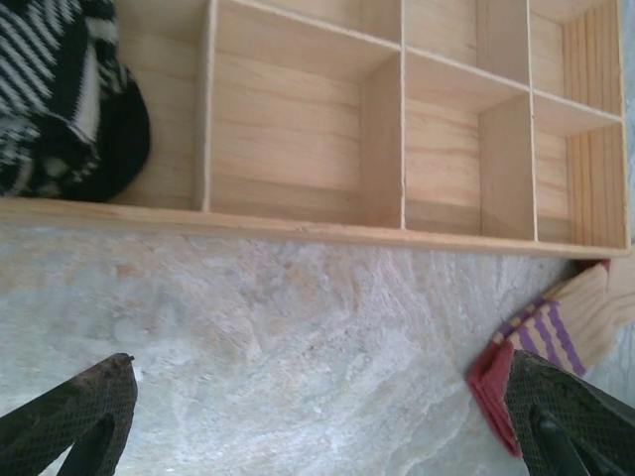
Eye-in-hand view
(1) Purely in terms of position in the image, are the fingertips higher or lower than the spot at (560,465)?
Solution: higher
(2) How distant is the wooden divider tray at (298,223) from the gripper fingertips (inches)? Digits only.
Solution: 4.2
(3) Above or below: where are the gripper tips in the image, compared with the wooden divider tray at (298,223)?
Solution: below
